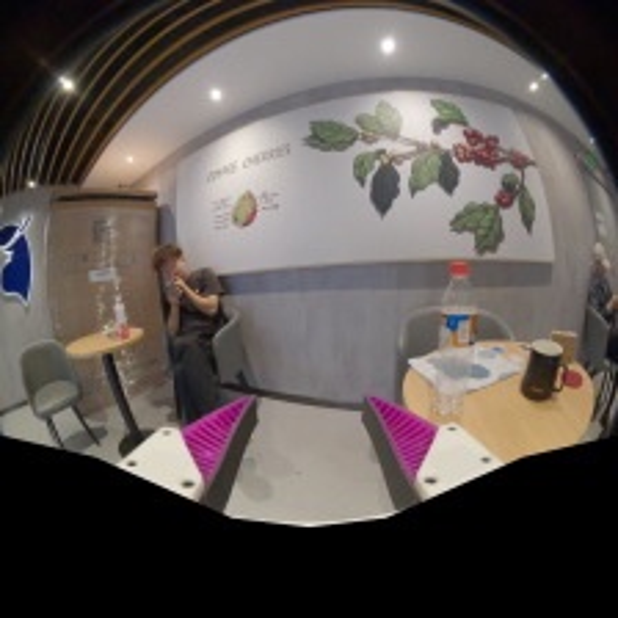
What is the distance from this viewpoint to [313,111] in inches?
49.61

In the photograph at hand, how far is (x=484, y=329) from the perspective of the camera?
102.9cm

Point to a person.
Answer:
[191,329]

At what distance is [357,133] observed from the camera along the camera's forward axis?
1210 millimetres

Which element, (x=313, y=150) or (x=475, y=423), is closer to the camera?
(x=475, y=423)

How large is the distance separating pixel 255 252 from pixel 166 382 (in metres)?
1.657

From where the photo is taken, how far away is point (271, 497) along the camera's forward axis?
0.860 meters

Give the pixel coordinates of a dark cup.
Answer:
(544,368)

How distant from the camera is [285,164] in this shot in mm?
1414

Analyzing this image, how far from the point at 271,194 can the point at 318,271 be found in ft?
2.031

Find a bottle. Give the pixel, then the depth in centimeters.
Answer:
[459,302], 28.7 centimeters

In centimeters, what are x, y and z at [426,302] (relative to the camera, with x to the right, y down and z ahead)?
(70.6, -3.4, 133.8)

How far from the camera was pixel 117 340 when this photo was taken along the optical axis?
0.910m

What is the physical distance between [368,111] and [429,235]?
3.039 feet

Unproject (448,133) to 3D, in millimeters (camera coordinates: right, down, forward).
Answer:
(873, -1091, 1001)

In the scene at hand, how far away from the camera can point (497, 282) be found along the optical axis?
1.128m

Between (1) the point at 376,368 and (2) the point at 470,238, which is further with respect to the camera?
(1) the point at 376,368

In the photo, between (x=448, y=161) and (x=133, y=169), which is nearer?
(x=448, y=161)

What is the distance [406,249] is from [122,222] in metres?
2.216

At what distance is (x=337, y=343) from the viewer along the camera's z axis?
62.66 inches

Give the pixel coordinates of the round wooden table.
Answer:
(511, 420)
